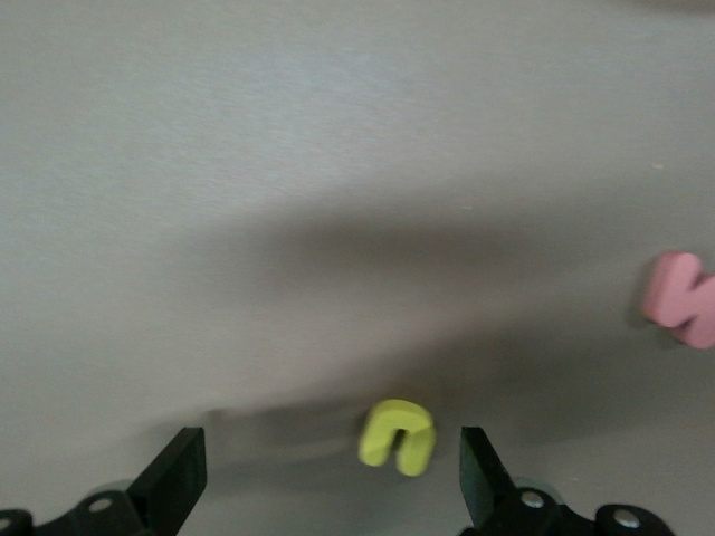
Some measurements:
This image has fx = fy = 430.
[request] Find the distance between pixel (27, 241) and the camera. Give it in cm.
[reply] About 14.6 cm from the camera.
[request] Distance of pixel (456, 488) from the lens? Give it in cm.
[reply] It's 16.4 cm away.
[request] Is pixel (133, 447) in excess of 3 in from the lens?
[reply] Yep
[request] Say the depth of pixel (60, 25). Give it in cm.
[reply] About 13.3 cm.
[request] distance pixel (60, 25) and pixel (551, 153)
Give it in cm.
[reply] I'd say 16.0 cm.
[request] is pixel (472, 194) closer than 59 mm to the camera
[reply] Nope
